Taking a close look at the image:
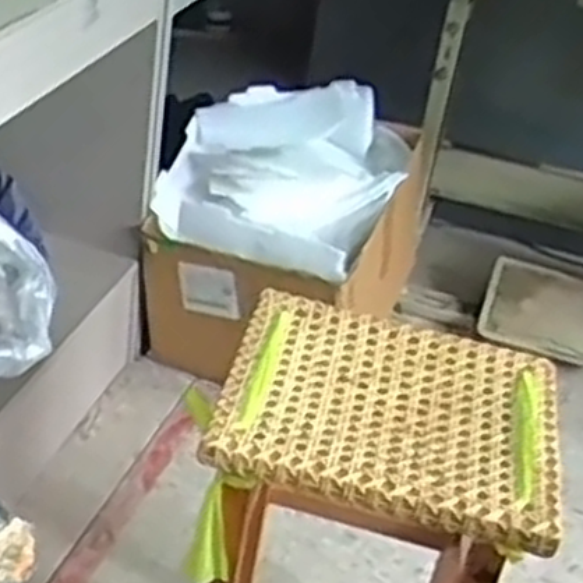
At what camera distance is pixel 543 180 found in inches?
90.74

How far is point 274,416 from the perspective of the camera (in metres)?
1.09

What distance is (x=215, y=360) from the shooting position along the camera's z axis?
191.1 cm

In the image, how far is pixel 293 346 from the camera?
1195mm

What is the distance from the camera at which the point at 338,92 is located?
1.96 meters

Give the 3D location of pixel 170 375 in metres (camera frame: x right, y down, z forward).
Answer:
(-0.219, 0.153, 1.927)

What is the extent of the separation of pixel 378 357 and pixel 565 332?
1053mm

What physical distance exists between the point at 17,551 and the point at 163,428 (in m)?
1.28

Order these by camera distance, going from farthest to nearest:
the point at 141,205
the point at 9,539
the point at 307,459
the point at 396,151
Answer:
the point at 396,151, the point at 141,205, the point at 307,459, the point at 9,539

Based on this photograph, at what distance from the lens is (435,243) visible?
101.01 inches

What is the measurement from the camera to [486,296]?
86.95 inches

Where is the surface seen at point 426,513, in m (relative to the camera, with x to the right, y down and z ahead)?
(0.124, 0.207, 1.018)

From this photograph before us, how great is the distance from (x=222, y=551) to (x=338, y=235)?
0.83 metres

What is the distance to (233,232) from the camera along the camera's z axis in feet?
5.65

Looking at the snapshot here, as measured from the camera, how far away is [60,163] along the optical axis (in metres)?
1.68

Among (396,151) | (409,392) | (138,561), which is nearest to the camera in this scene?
(409,392)

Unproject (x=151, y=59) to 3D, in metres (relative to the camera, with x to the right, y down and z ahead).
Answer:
(-0.217, -0.359, 1.637)

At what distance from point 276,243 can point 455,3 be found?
0.58 m

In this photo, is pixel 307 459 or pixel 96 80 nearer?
pixel 307 459

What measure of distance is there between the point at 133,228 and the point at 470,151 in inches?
33.53

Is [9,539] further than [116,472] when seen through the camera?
No

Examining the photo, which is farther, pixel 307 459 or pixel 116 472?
pixel 116 472

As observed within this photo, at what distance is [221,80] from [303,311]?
164.9 cm
